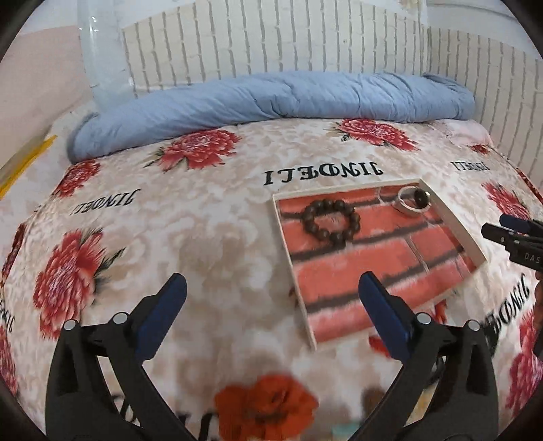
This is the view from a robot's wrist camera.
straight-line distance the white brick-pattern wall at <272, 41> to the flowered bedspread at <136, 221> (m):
1.013
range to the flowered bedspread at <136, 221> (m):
0.354
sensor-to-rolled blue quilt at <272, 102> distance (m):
0.636
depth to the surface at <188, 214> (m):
0.359
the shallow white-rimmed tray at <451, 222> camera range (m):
0.287
